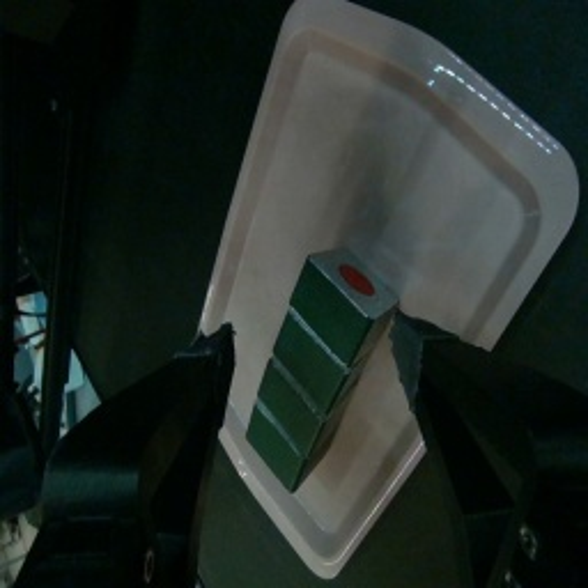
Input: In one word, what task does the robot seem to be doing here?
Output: Stacking
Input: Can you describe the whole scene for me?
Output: A pale tray sits on a dark surface, holding a row or stack of four green blocks with light edges, the end one showing a red spot on a pale face. Two dark gripper fingers reach in from either side of the blocks. The surroundings are dim, with some brighter clutter at the left edge.
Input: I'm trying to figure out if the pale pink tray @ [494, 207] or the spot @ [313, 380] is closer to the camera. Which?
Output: The pale pink tray.
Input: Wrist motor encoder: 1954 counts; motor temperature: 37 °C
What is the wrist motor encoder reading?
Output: 1954 counts
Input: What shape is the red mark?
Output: A round oval
